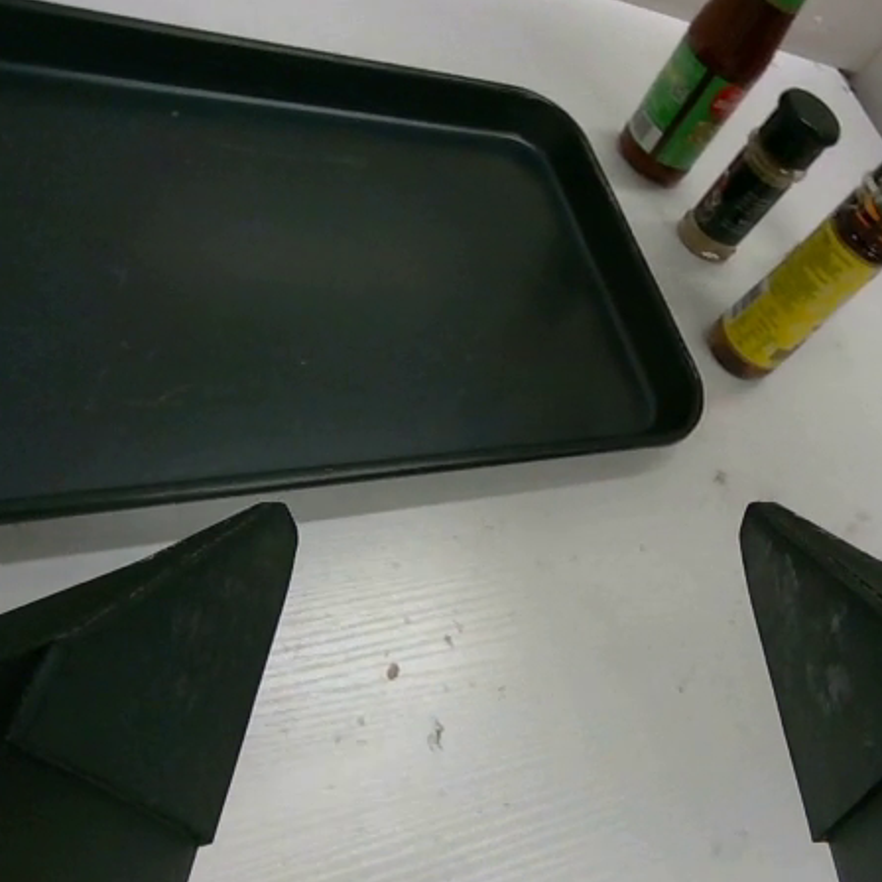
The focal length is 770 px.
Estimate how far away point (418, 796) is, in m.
0.26
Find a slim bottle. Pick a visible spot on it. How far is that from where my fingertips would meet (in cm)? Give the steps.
Where the fingertips would meet: at (514, 522), depth ≈ 14.9 cm
Slim bottle: at (735, 36), depth ≈ 42.8 cm
Ahead = object depth − fingertip depth = 42.8 − 14.9 = 27.9 cm
Right of the fingertips ≈ 11.5 cm
Down from the fingertips ≈ -24.1 cm
Distance = √(ahead² + right² + down²) = √(27.9² + 11.5² + (-24.1)²) = 38.6 cm
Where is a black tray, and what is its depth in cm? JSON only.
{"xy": [227, 266], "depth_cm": 32.9}
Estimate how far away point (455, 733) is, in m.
0.28
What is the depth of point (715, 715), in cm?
32.7
